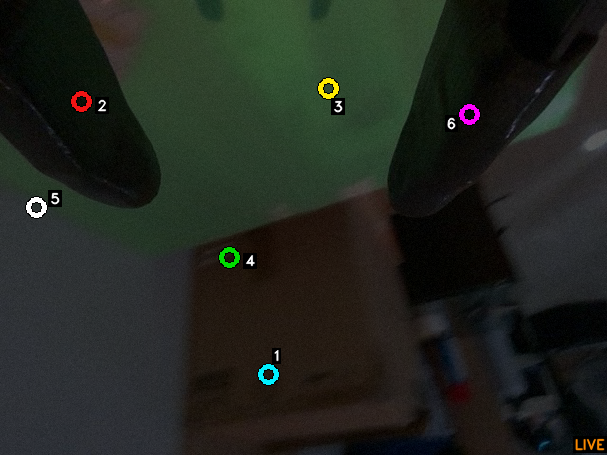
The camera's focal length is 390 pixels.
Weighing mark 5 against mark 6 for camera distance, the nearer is mark 6.
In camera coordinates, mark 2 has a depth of 0.072 m.
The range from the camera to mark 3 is 0.362 m.
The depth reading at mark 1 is 0.544 m.
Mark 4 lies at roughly 0.687 m from the camera.
